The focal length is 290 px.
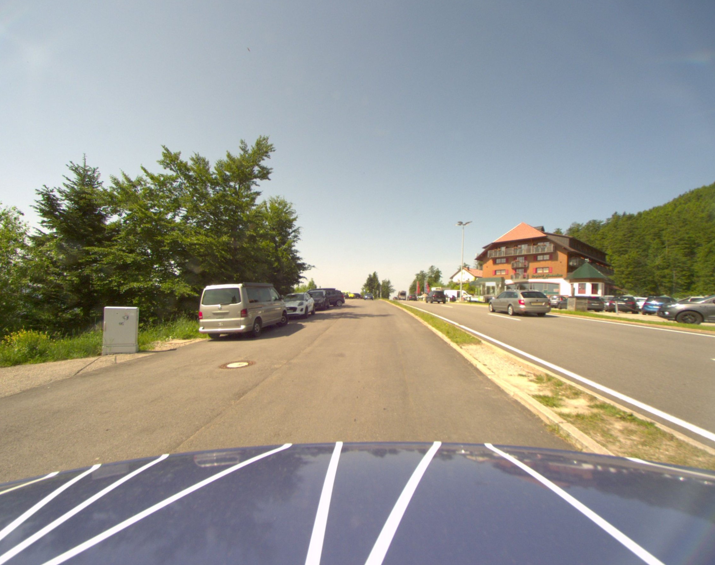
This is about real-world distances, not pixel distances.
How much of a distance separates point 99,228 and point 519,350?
16844 mm

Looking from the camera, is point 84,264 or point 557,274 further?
point 557,274

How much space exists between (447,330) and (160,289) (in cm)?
1311

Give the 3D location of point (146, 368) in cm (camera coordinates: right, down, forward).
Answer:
(-520, 212, 671)

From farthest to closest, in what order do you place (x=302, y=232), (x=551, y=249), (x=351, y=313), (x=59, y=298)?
(x=551, y=249) → (x=302, y=232) → (x=351, y=313) → (x=59, y=298)

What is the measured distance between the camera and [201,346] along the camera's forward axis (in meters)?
9.46

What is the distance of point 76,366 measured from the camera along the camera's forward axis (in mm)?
6827

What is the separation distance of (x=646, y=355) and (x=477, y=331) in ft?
14.7

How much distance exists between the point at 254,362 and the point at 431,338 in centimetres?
585

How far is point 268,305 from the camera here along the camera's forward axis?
11.5 metres

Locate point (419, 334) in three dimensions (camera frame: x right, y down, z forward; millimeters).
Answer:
(2218, 1928, 10737)

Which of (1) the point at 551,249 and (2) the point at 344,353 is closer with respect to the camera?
(2) the point at 344,353

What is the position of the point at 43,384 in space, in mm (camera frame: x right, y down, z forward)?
(-6448, 2083, 5445)

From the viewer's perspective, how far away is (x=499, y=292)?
74.5 m

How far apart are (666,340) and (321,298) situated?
60.3ft

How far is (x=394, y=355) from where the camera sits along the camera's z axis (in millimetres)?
7423

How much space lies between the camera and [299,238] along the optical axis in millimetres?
24654

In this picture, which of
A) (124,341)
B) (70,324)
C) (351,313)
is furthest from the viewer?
(351,313)

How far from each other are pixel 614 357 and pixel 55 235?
2009cm

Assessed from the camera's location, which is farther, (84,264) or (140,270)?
(140,270)

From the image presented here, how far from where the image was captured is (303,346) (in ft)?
28.9

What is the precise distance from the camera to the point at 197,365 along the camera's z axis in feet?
22.4

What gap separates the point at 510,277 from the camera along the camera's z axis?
242ft
